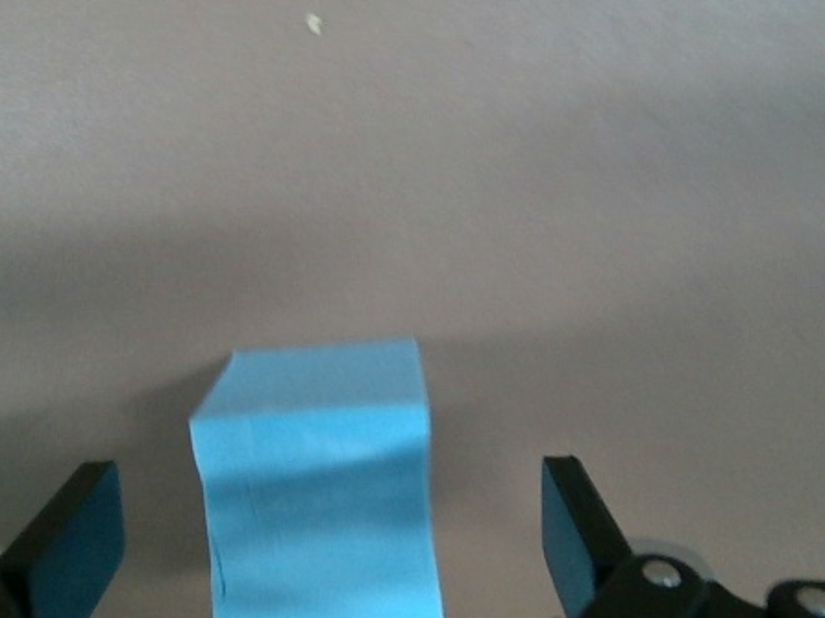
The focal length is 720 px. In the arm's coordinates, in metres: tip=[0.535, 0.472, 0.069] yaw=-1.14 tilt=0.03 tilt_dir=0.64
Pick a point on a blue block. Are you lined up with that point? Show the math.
Blue block: pixel (322, 515)
Spot straight below the gripper: (333, 471)
Gap right in the image ≈ -0.003 m
Gap up in the image ≈ -0.011 m
Image right, in the arm's axes = (cos(yaw), sin(yaw)) = (cos(-1.14), sin(-1.14)) = (0.418, -0.909)
Image up, in the arm's axes = (-sin(yaw), cos(yaw)) = (0.909, 0.418)
Move = gap right * image right + gap up * image up = -0.003 * (0.418, -0.909) + (-0.011) * (0.909, 0.418) = (-0.011, -0.002) m
Target = tip + move = (0.535, 0.472) + (-0.011, -0.002) = (0.524, 0.470) m
Length of the move = sqrt((-0.011)^2 + (-0.002)^2) = 0.011 m
Lined up (within 0.02 m)? 0.011 < 0.02, so yes
